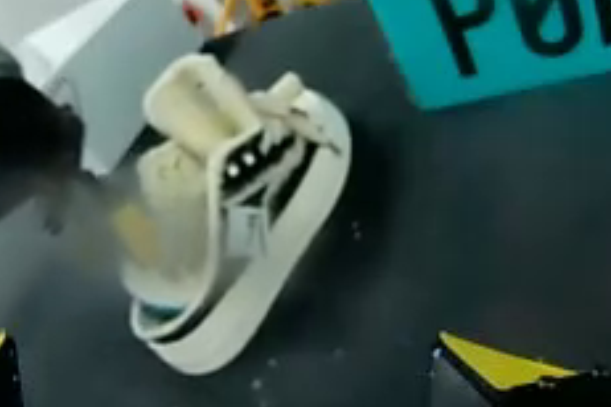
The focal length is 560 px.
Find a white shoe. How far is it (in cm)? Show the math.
Location: (244, 178)
Endpoints: (193, 374), (256, 93)
Apparent size = √((256 − 193)² + (374 − 93)²) = 288 px
Real size ≈ 20.9 cm
Depth = focal length × real size / apparent size = 560 × 20.9 / 288 = 40.6 cm
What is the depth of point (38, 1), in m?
2.04
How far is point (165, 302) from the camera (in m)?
0.36
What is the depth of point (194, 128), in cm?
42.3
